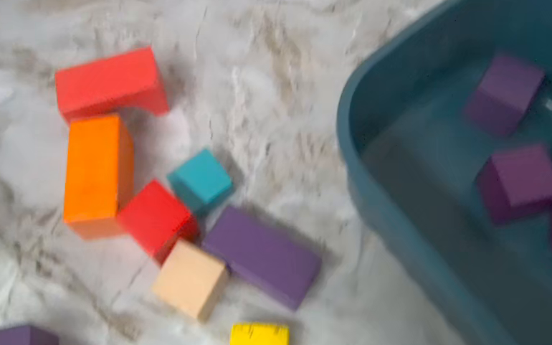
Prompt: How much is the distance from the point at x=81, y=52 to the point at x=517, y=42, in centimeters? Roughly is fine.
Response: My estimate is 28 centimeters.

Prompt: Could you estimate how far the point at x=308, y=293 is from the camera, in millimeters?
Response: About 261 millimeters.

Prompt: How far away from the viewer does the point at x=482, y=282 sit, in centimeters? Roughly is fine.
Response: Depth: 25 centimeters.

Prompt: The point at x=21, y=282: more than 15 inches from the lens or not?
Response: no

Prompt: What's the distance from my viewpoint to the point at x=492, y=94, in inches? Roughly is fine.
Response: The depth is 11 inches.

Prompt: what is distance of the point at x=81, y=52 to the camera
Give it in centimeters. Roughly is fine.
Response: Somewhere near 34 centimeters.

